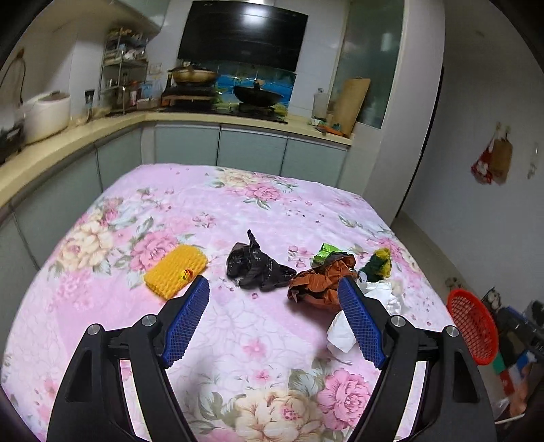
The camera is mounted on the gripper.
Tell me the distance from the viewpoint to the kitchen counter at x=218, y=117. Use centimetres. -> 94.3
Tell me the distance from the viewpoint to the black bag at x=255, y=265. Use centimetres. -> 22.4
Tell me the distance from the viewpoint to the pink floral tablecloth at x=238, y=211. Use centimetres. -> 37.8
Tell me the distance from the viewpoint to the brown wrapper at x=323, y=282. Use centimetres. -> 20.2
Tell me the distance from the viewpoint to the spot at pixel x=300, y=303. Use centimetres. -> 24.1
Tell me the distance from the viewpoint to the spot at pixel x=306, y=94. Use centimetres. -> 139.1
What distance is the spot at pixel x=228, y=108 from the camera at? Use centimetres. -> 120.2
